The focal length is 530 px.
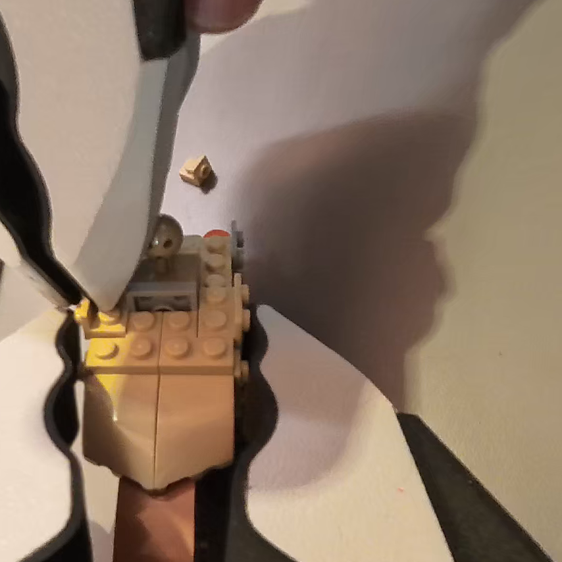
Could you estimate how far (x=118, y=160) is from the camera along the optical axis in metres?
0.09

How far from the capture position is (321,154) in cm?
19.6

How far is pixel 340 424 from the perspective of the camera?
9.2cm

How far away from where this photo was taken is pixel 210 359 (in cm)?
11.1

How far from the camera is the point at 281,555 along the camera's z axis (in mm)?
65

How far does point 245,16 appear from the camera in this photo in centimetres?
9.8

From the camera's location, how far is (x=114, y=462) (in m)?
0.10

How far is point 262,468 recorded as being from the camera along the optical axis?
7.9 cm
